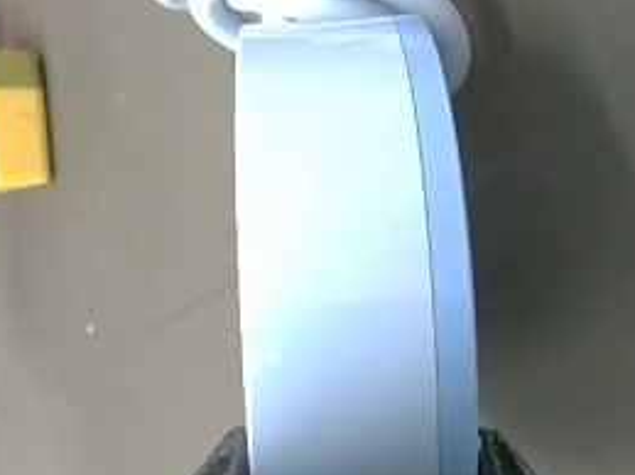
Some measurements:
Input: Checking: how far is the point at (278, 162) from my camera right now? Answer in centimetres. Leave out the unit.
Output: 11.6
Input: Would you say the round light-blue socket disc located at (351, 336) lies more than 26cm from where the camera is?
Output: No.
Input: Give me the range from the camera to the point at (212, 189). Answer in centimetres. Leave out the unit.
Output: 27.4
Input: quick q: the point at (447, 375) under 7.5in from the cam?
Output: Yes.
